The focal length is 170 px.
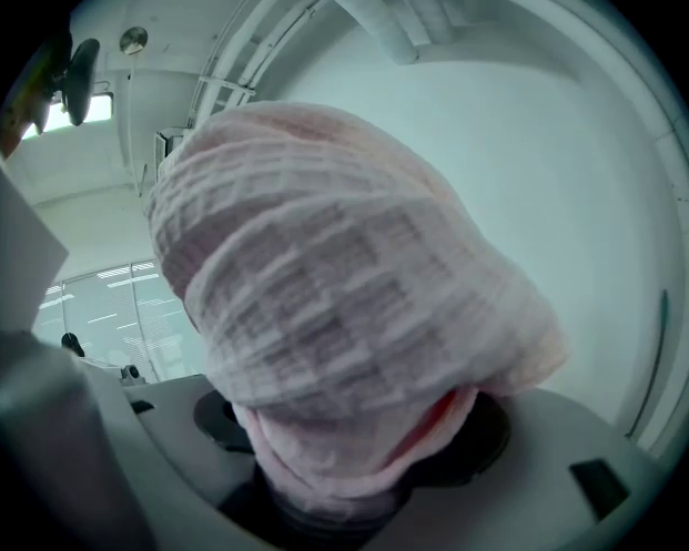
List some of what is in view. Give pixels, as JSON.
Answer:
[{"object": "garment", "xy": [344, 292]}]

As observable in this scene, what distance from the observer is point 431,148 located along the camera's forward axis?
1.568 feet

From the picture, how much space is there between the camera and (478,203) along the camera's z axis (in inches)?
17.09

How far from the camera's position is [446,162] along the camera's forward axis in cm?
46.1

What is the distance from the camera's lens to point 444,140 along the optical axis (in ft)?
1.45

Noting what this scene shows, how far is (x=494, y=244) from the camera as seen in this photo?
43.0 cm

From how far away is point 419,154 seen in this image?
1.658ft

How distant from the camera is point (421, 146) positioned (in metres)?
0.50
